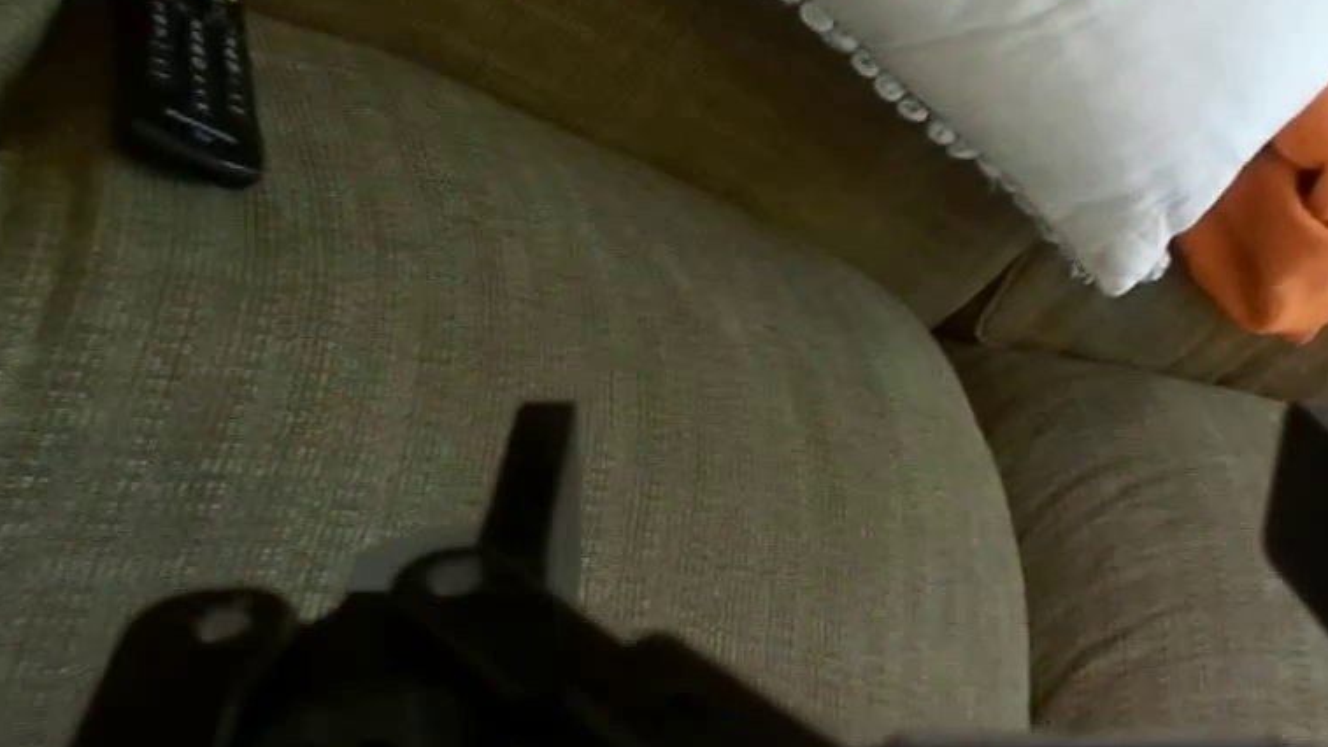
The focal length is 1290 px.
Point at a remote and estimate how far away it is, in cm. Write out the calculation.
Position in the image: (185, 60)
Edge pixels: (120, 40), (245, 36)
Apparent size = √((245 − 120)² + (40 − 36)²) = 125 px
Actual size ≈ 4.9 cm
Depth = focal length × actual size ÷ apparent size = 1290 × 4.9 ÷ 125 = 50.6 cm
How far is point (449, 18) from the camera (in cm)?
61.9
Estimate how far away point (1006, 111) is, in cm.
56.3
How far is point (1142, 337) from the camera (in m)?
0.86
